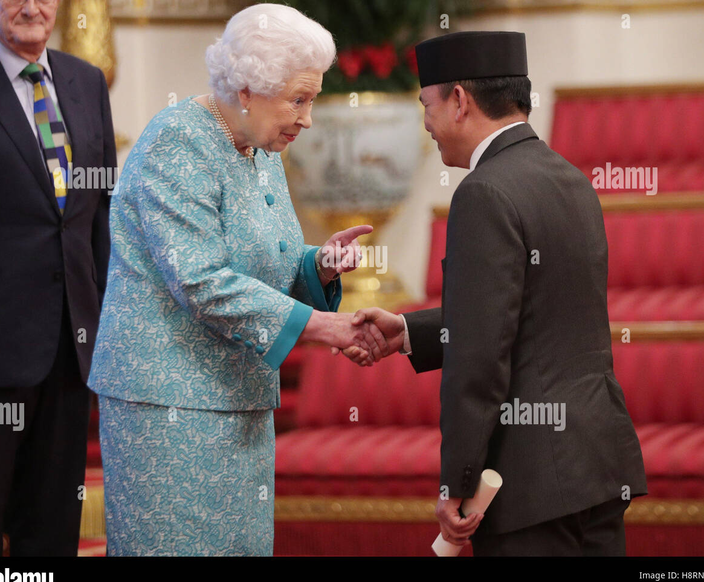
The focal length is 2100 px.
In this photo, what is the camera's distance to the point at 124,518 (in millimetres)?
4299

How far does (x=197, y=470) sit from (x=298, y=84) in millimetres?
817

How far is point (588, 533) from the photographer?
407cm

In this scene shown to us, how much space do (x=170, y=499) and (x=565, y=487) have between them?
0.83 m

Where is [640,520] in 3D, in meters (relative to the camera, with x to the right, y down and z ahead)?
(0.97, 0.77, 7.06)

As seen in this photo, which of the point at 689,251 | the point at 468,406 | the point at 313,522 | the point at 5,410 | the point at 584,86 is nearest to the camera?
the point at 468,406

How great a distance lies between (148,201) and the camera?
4.10 meters

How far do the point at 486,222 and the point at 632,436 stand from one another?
61 cm

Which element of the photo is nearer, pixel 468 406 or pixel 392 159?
pixel 468 406

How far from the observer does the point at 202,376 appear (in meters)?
4.23

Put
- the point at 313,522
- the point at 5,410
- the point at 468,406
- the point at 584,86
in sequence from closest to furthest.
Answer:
the point at 468,406, the point at 5,410, the point at 313,522, the point at 584,86

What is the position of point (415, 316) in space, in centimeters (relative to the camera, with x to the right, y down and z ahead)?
(14, 6, 479)

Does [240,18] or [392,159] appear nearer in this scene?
[240,18]

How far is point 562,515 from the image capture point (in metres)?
3.92

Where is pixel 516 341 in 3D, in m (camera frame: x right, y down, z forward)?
(0.31, 0.10, 3.98)

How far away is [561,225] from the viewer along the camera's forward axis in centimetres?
396

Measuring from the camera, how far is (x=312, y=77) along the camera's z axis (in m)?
4.37

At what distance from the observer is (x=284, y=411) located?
32.2 ft

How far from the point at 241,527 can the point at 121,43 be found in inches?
358

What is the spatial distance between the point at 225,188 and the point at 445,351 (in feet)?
2.01

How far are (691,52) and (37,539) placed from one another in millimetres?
7982

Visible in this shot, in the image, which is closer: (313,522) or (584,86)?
(313,522)

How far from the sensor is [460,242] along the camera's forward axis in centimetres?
389
